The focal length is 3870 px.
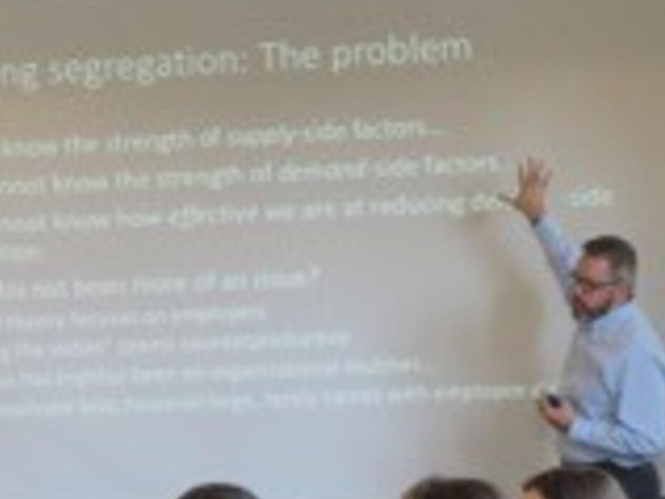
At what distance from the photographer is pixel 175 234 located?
1266cm

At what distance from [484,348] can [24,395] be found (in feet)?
5.16

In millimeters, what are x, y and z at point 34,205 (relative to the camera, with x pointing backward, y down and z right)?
(-12773, -146, -986)

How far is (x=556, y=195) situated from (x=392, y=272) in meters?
0.60

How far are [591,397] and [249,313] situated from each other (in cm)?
141

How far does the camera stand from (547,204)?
40.3 feet

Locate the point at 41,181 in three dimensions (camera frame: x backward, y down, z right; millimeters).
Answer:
(-12757, -224, -961)

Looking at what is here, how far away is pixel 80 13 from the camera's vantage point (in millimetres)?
12645

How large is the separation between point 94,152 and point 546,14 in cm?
158

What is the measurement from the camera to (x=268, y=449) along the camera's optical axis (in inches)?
497

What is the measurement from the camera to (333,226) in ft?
41.1

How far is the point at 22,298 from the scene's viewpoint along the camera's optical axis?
12.8m

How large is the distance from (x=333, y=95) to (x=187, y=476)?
4.42ft

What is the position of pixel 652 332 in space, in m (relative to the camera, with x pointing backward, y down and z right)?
(-12.00, 0.26, 0.99)

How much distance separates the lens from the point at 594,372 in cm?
1174

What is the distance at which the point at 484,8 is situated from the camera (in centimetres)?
1233

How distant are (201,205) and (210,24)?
1.95 ft

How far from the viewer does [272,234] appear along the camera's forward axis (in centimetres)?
1260
